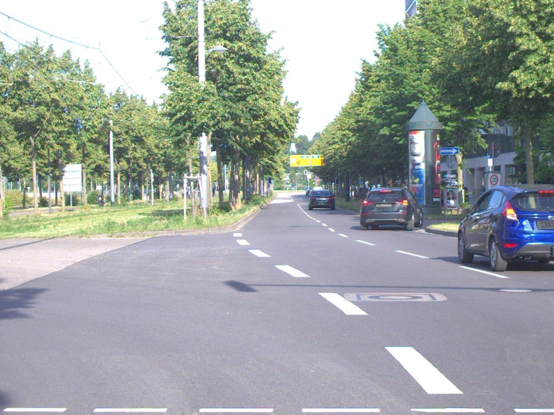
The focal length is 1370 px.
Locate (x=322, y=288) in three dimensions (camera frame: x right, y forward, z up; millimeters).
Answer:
(630, 19162, -1126)

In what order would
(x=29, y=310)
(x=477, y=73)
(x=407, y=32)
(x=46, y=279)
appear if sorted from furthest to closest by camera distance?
(x=407, y=32) > (x=477, y=73) > (x=46, y=279) > (x=29, y=310)

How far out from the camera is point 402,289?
62.4 ft

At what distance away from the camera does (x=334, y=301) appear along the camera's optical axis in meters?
17.0

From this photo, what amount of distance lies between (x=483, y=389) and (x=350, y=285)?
9449 mm

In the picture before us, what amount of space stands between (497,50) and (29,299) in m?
25.6

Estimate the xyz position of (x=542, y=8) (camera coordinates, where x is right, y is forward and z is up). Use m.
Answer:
(7.09, 36.60, 5.30)

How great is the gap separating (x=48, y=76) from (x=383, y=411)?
238 ft

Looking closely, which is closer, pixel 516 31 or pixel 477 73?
pixel 516 31

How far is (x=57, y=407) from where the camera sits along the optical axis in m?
9.29

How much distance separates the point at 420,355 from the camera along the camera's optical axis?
1189 centimetres

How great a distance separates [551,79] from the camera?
37.1 metres

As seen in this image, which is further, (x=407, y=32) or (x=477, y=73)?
(x=407, y=32)

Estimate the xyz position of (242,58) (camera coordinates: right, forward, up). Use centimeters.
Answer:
(-145, 5797, 625)

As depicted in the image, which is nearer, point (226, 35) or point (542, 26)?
point (542, 26)

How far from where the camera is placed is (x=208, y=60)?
59494mm

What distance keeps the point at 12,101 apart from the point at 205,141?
2314 cm

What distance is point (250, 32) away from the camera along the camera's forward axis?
58.9 m

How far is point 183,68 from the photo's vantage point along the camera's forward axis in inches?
2291

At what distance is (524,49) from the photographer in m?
39.2

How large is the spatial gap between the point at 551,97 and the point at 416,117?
31.5 meters

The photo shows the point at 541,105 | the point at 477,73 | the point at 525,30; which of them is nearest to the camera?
the point at 525,30

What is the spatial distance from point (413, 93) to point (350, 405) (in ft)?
192
